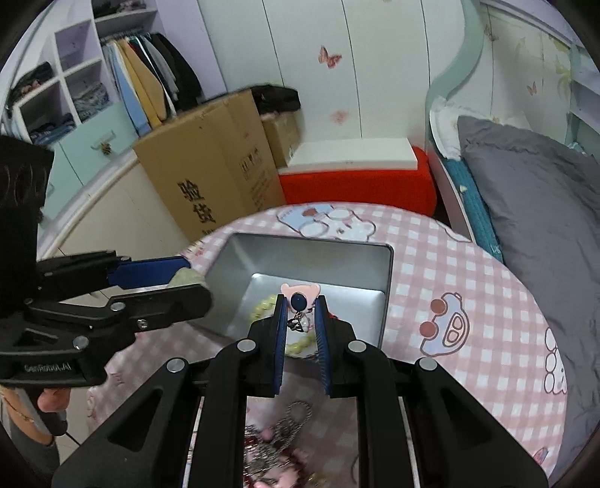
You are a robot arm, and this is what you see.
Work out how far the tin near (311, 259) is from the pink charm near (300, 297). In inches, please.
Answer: It comes to 2.9 inches.
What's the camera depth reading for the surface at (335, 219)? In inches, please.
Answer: That's 11.1 inches.
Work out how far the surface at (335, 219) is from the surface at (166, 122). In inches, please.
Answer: approx 38.9 inches
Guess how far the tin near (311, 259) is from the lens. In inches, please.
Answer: 7.8 inches from the camera.
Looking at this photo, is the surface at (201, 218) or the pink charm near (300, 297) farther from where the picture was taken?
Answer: the surface at (201, 218)
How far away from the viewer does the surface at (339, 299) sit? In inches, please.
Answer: The surface at (339, 299) sits about 8.3 inches away.
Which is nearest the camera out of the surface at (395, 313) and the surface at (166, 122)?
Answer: The surface at (395, 313) is the nearer one.
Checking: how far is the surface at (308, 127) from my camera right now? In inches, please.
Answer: Roughly 48.2 inches from the viewpoint.
